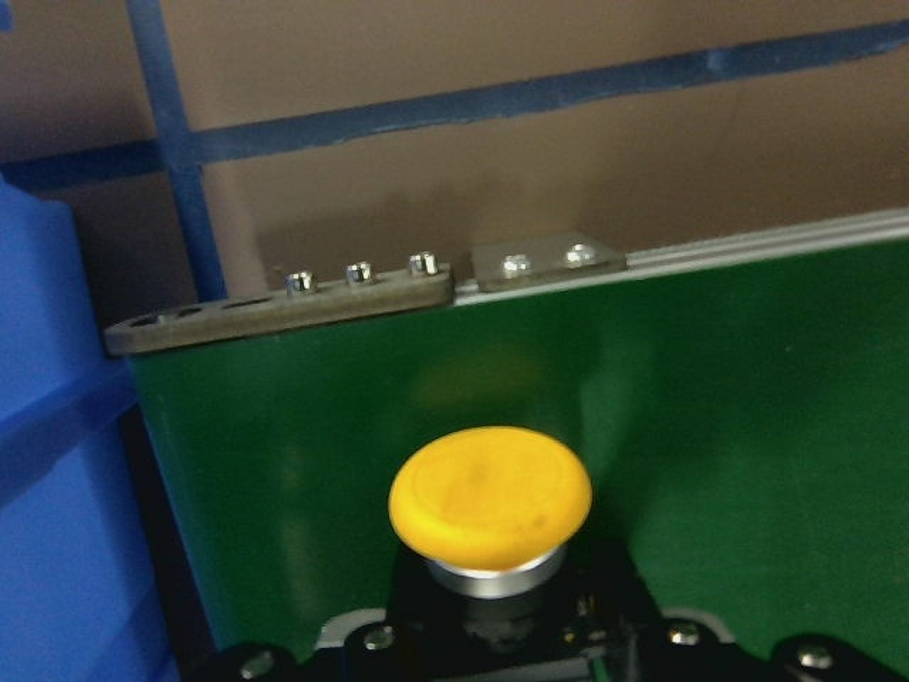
in-hand camera vertical offset from the tool axis to the yellow cap at <489, 492>	2.9cm up
lateral correction for the yellow cap at <489, 492>	0.6cm left
viewer distance to the yellow cap at <489, 492>	13.8cm
